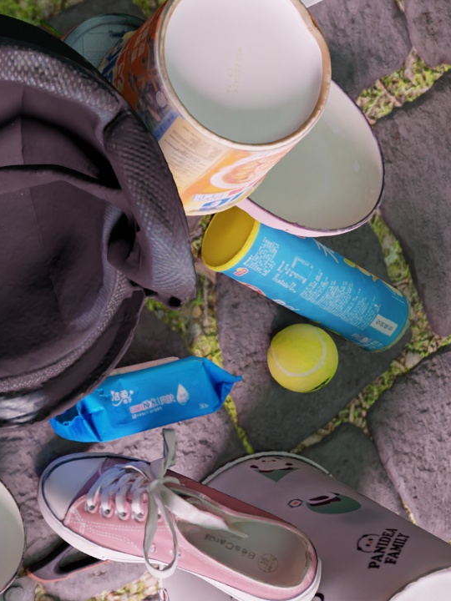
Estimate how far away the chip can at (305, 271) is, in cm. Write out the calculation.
Opposite edges: (207, 225), (406, 329)
Physical size across the view ≈ 20.9 cm
Size in pixels = √((406 - 207)² + (329 - 225)²) = 225 px
Focal length ≈ 770 px
Distance = focal length × physical size / size in pixels = 770 × 20.9 / 225 = 71.5 cm
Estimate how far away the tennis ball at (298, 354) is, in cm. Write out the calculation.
Opposite edges: (266, 358), (338, 358)
Physical size across the view ≈ 6.8 cm
Size in pixels = 338 - 266 = 72 px
Distance = focal length × physical size / size in pixels = 770 × 6.8 / 72 = 72.7 cm
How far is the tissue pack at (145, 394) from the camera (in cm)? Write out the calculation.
Opposite edges: (51, 427), (239, 376)
Physical size across the view ≈ 16.1 cm
Size in pixels = √((239 - 51)² + (427 - 376)²) = 195 px
Distance = focal length × physical size / size in pixels = 770 × 16.1 / 195 = 63.6 cm
